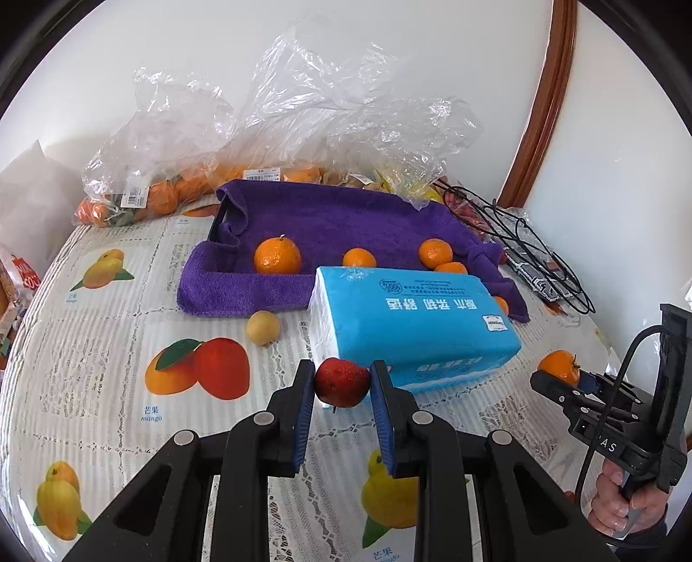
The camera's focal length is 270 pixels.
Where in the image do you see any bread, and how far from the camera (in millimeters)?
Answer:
No bread in view, so I can't say.
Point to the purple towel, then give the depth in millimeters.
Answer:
(328, 220), 345 millimeters
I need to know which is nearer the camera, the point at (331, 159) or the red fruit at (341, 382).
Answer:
the red fruit at (341, 382)
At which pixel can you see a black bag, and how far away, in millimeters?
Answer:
This image doesn't seem to have a black bag in it.
